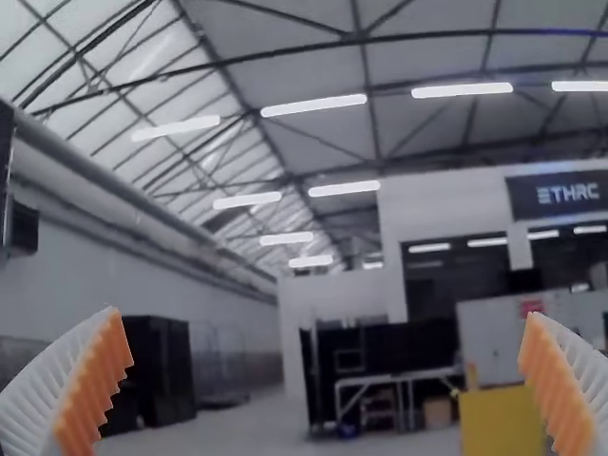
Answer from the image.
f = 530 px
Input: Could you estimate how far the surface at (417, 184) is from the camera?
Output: I'd say 970.0 cm.
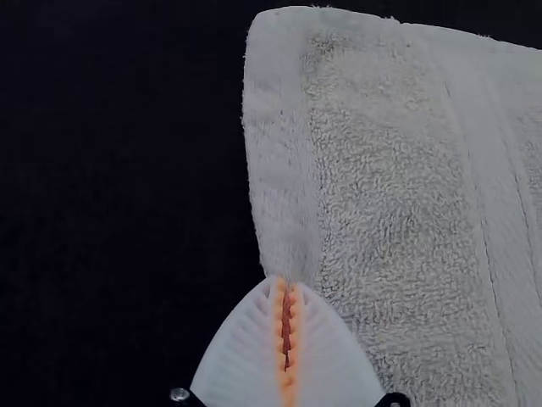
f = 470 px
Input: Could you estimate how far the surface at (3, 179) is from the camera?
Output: I'd say 11.1 cm.
